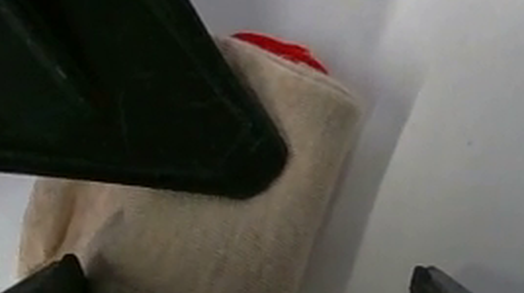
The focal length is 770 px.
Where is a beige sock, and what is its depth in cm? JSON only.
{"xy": [196, 274], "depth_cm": 15.2}
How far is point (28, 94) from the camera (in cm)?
12.7
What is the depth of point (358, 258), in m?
0.176
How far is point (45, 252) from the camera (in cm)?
16.6
